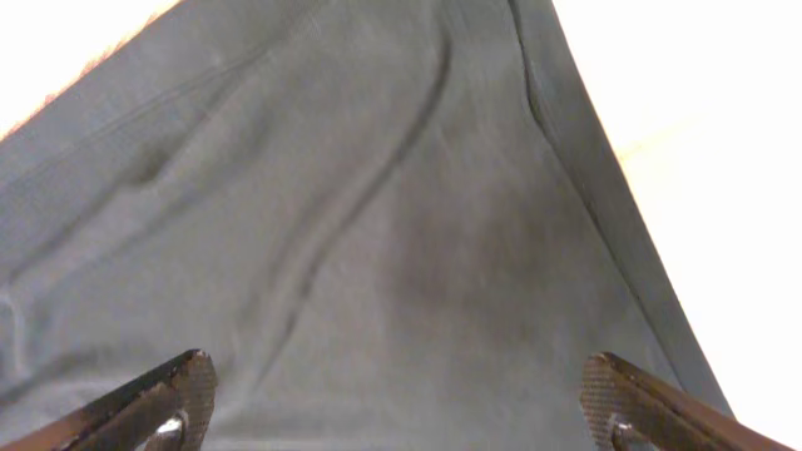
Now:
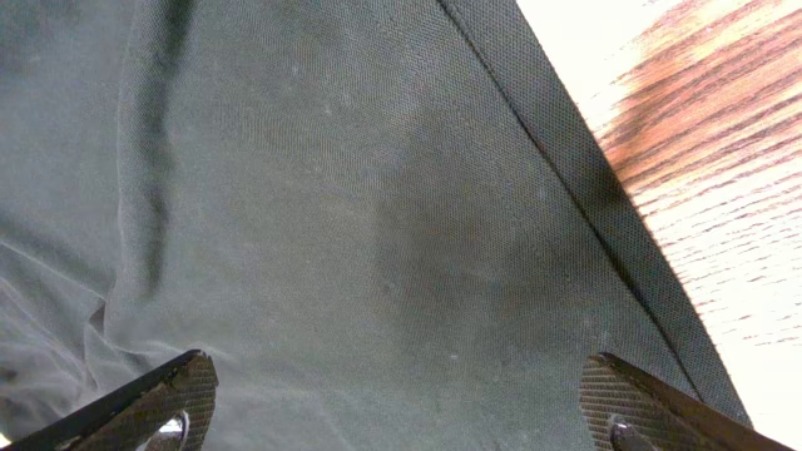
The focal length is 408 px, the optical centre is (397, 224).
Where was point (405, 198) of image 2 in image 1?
[384, 253]
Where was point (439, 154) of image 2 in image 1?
[410, 221]
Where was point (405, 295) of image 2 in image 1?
[384, 328]
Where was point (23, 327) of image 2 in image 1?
out of view
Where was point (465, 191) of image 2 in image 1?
[430, 247]
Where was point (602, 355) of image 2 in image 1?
on the gripper
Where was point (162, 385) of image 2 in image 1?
on the gripper
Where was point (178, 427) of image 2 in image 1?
on the gripper
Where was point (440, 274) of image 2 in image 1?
[412, 311]
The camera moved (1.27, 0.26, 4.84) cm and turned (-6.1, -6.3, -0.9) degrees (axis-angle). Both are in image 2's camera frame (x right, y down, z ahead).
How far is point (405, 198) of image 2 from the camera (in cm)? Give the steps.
Same point in image 1: (384, 253)
Lens distortion: small
Corrected for the turn = (384, 253) rotated by (6.1, 6.3, 0.9) degrees = (429, 210)
Parallax in x = 429 - 405 = 24 px
Pixels from centre = 429 - 397 = 32 px
Depth = (focal length * move right - pixels from centre * move ahead) / parallax = (408 * 1.27 - 32 * 4.84) / 24 = (518.16 - 154.88) / 24 = 363.28 / 24 = 15.1 cm
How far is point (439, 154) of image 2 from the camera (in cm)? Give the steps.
Same point in image 1: (410, 221)
Lens distortion: small
Corrected for the turn = (410, 221) rotated by (6.1, 6.3, 0.9) degrees = (456, 178)
Parallax in y = 178 - 154 = 24 px
Pixels from centre = 178 - 224 = -46 px
Depth = (focal length * move down - pixels from centre * move ahead) / parallax = (408 * 0.26 - (-46) * 4.84) / 24 = (106.08 - (-222.64)) / 24 = 328.72 / 24 = 13.7 cm
